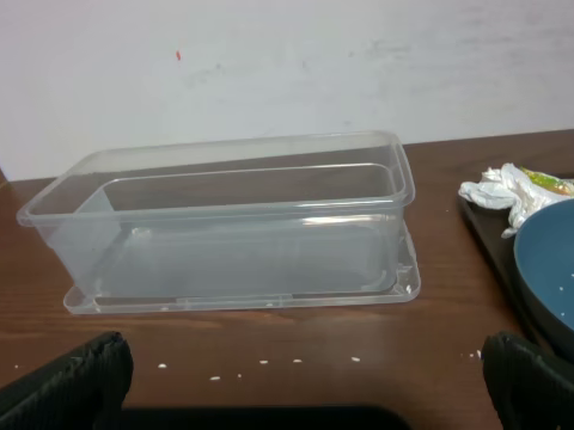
**Question:** Is the spot at 408,233 or the spot at 269,409 the nearer one? Answer in a sentence.
**Answer:** The spot at 269,409 is closest.

**Question:** Is the spot at 160,312 or the spot at 20,22 the nearer one? Answer in a sentence.
**Answer:** The spot at 160,312 is closest.

**Question:** Is the spot at 151,192 or the spot at 118,219 the nearer one? Answer in a sentence.
**Answer:** The spot at 118,219 is closest.

**Question:** Determine whether the spot at 501,155 is located at a distance greater than 0.86 meters from the camera. True or false?
**Answer:** false

**Question:** Measure the spot at 160,312 to the spot at 501,155, straight line. Tell me briefly.
**Answer:** About 0.477 meters.

**Question:** Tell me the distance between the spot at 20,22 and the spot at 151,192. Tell me briefly.
**Answer:** Estimated: 0.355 meters.

